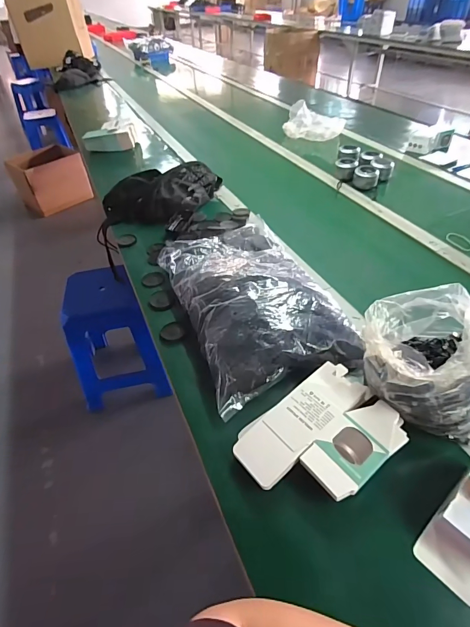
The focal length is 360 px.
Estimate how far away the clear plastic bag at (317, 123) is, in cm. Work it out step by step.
Opposite edges: (289, 110), (339, 134)
Physical size ≈ 24.2 cm
Size in the image = √((339 - 289)² + (134 - 110)²) = 55 px
Distance = focal length × physical size / size in the image = 360 × 24.2 / 55 = 158.4 cm
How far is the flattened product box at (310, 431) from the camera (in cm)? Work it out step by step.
Opposite edges: (261, 488), (371, 394)
Physical size ≈ 20.1 cm
Size in the image = √((371 - 261)² + (488 - 394)²) = 145 px
Distance = focal length × physical size / size in the image = 360 × 20.1 / 145 = 49.9 cm
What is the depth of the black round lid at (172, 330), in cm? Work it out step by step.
Opposite edges: (159, 332), (185, 332)
Physical size ≈ 5.1 cm
Size in the image = 185 - 159 = 26 px
Distance = focal length × physical size / size in the image = 360 × 5.1 / 26 = 70.6 cm
